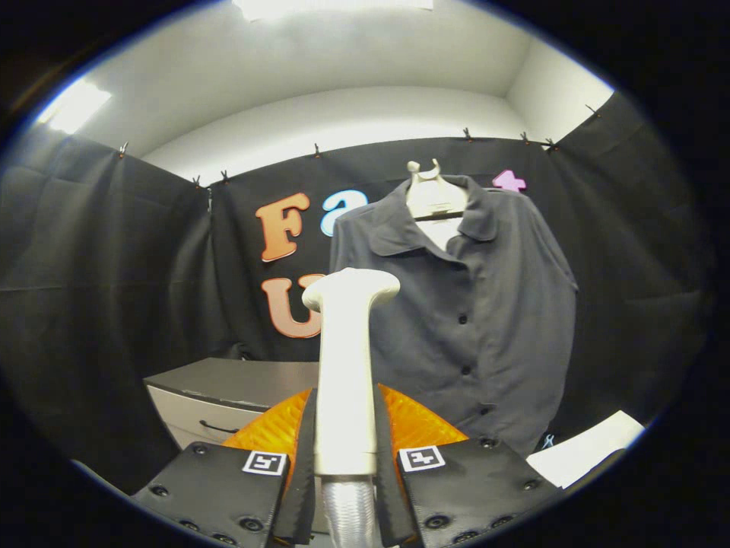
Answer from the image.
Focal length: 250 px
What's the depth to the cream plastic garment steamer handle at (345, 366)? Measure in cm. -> About 11.9 centimetres from the camera.
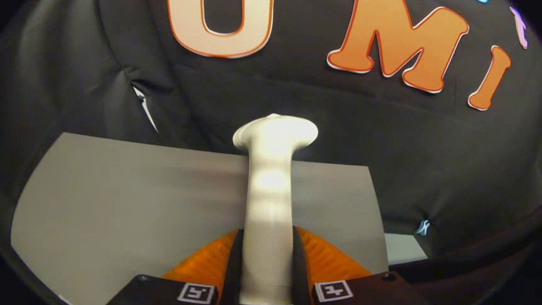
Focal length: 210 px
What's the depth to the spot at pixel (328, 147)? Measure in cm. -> About 57.5 centimetres from the camera.
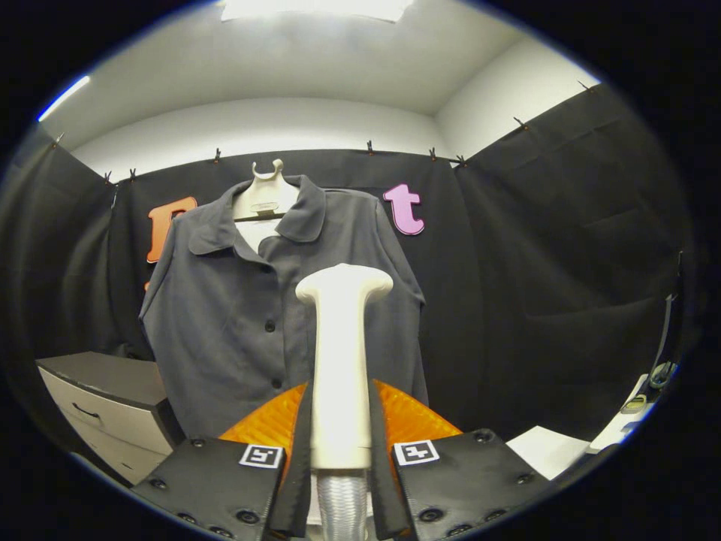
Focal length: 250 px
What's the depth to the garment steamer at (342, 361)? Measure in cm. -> About 12.1 centimetres from the camera.
